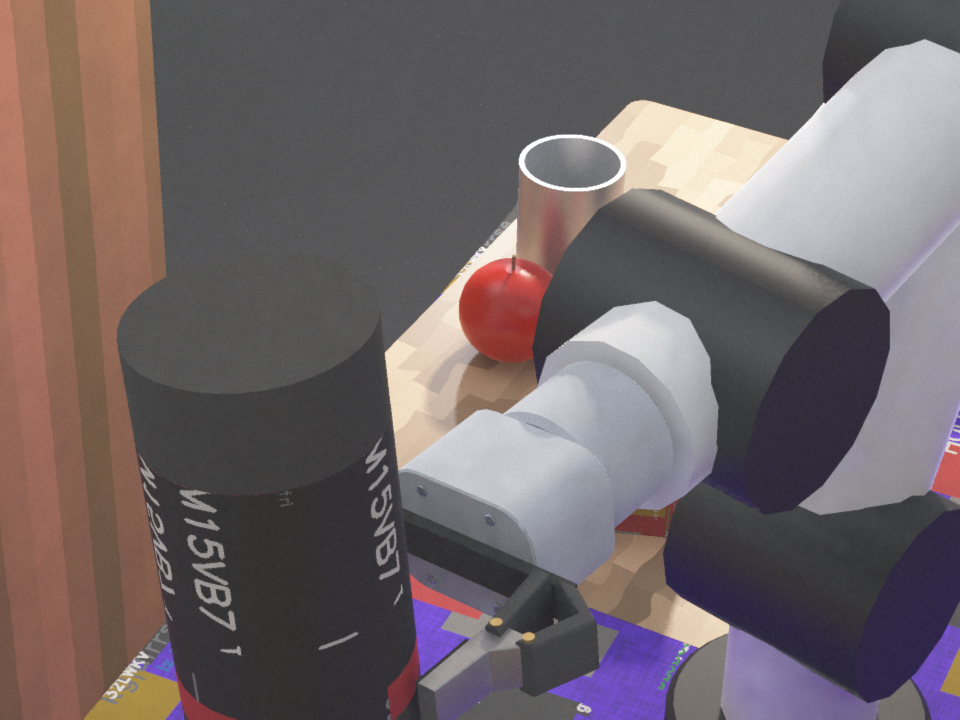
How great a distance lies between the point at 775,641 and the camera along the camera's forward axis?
1.226 meters

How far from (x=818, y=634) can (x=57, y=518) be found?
3.197ft

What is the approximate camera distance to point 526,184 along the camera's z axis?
1.613 meters

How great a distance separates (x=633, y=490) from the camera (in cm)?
101.3

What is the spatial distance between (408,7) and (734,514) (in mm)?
2422

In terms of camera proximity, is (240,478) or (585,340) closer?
(240,478)

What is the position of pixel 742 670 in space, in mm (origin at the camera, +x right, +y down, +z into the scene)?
(131, 155, 1270)

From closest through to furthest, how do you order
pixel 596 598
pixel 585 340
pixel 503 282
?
pixel 585 340 < pixel 596 598 < pixel 503 282

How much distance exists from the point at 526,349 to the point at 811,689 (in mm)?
397

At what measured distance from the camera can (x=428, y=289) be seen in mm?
3001

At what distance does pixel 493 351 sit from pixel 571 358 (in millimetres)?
540

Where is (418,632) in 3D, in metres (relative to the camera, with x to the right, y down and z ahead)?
(-0.034, 0.151, 1.405)

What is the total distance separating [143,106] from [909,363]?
0.953m

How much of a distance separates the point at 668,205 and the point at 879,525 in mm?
206

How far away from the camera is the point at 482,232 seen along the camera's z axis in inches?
122.16

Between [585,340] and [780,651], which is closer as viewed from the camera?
[585,340]

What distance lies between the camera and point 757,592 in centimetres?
121.5

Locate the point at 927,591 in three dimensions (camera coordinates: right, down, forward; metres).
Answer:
(0.216, 0.112, 1.224)

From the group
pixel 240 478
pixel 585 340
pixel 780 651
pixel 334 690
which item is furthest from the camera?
pixel 780 651

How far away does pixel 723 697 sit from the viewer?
1.305m

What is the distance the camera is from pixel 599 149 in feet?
5.402

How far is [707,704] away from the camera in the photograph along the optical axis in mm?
1313

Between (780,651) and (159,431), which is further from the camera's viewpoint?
(780,651)
